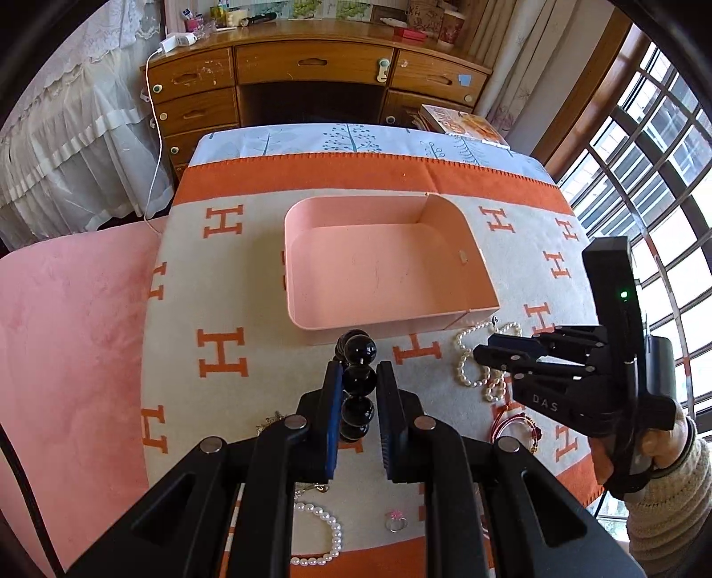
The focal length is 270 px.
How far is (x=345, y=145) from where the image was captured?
0.351 m

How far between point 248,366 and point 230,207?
7.23 inches

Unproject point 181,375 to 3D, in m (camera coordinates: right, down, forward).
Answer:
(-0.155, 0.066, 0.205)

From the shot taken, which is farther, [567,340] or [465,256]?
[465,256]

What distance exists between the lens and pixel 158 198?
0.905m

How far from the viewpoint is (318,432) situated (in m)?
0.076

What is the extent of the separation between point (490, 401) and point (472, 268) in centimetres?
13.1

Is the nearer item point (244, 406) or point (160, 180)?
point (244, 406)

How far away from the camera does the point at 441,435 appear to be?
70 mm

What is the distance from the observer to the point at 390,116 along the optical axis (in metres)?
0.809

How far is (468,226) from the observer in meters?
0.247

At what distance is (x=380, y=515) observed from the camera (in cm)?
18.0

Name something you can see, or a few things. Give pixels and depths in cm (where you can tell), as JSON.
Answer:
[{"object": "wooden dresser", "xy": [312, 80], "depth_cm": 65.9}, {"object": "barred window", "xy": [645, 147]}, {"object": "worktop", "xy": [356, 142], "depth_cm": 35.8}]

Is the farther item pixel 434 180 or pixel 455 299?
pixel 434 180

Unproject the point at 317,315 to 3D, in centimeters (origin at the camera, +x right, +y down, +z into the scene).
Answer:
(-3.2, 1.2, 24.3)

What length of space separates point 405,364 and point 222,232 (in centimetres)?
23.2

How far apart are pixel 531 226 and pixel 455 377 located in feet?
0.894

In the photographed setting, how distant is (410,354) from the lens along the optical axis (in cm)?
24.1
